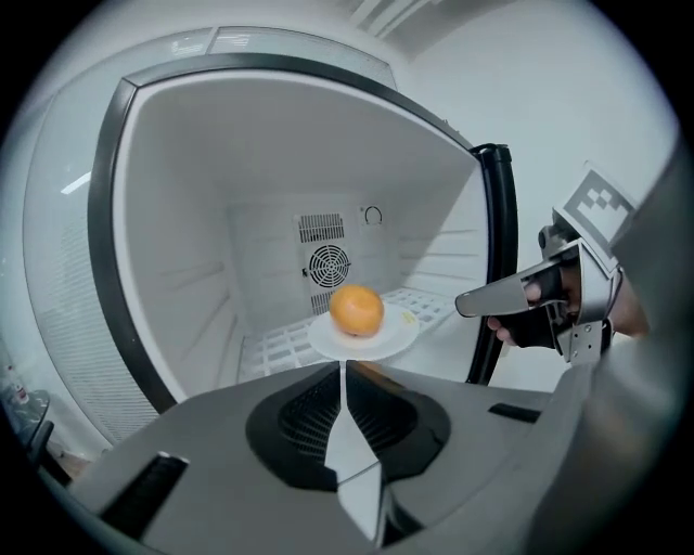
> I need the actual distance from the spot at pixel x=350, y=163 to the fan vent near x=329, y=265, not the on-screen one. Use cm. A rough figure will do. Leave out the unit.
17
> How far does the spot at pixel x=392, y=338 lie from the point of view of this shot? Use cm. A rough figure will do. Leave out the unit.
19
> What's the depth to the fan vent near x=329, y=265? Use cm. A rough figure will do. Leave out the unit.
30
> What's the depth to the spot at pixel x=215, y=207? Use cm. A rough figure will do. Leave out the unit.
17
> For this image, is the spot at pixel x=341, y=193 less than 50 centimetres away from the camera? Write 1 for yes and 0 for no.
1
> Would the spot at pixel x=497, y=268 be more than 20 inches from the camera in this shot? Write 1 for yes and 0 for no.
0
